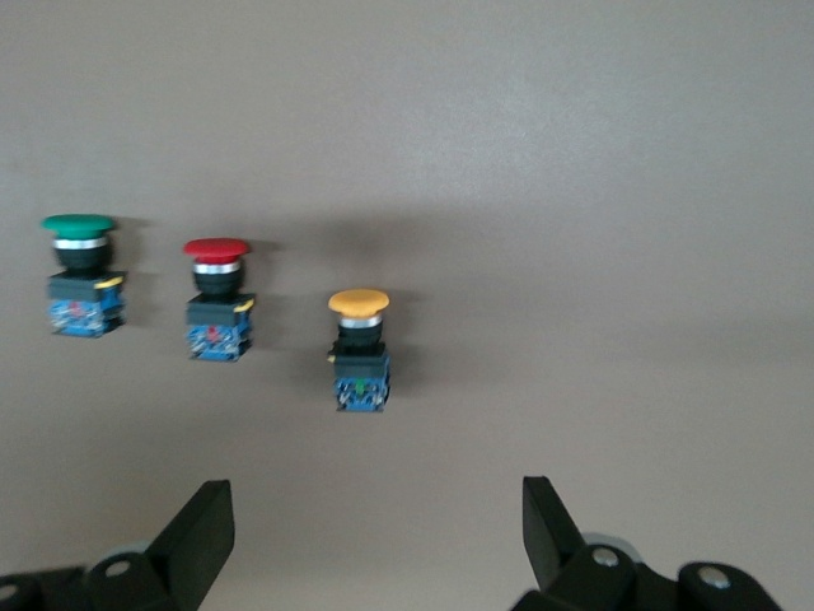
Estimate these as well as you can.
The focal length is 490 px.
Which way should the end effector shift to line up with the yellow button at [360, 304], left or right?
The yellow button at [360, 304]? left.
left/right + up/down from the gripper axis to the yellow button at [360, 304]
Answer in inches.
Go 0.8 inches left and 1.7 inches up.
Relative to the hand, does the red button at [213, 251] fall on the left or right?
Looks like left.
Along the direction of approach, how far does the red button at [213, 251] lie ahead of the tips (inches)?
6.3 inches ahead.
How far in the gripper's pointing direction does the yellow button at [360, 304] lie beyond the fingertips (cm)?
I'd say 15.7 centimeters.
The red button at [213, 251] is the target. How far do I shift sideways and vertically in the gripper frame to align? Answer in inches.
Move 4.5 inches left and 3.1 inches up.
